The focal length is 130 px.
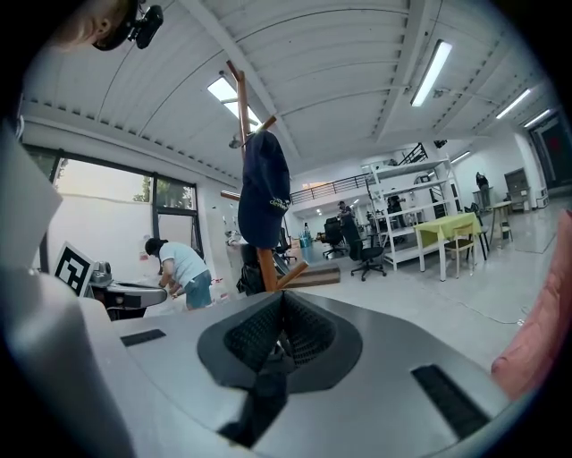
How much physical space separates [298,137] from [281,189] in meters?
2.594

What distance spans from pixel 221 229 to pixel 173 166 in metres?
1.532

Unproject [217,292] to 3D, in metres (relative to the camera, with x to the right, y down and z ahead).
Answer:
(-1.184, 1.135, 2.045)

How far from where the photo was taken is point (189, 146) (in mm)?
1859

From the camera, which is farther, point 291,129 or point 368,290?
point 291,129

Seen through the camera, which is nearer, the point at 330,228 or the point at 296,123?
the point at 296,123

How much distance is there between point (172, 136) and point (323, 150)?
9.959 ft

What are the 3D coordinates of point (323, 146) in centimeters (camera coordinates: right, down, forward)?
(84.9, -180.4, 272.3)

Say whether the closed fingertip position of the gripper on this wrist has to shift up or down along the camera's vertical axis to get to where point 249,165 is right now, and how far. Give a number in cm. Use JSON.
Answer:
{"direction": "up", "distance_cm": 17.3}

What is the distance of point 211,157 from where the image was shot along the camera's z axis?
92.87 inches

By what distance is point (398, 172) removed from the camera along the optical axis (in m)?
2.152

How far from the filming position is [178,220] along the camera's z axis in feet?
7.143

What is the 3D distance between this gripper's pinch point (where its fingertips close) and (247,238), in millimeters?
187

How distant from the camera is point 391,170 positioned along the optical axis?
6.736 feet

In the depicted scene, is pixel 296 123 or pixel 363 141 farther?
pixel 363 141

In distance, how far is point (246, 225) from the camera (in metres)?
0.269

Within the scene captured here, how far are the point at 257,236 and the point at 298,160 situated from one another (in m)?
3.162

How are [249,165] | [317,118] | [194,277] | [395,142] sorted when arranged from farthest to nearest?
[395,142]
[317,118]
[194,277]
[249,165]

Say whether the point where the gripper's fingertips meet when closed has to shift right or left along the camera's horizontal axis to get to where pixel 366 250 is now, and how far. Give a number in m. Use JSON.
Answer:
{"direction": "right", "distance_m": 1.432}

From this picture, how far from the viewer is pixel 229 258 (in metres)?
2.250

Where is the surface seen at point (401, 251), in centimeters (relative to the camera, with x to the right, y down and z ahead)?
(232.6, 51.5, 220.8)

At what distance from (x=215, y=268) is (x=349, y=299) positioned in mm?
2280

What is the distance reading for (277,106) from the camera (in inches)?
61.64

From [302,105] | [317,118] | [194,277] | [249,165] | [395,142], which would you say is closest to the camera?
[249,165]

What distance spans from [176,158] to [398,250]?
4.668 metres

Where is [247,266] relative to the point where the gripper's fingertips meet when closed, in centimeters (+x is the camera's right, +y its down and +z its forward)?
(-8.7, 4.2, 20.2)

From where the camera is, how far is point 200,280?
114.3 cm
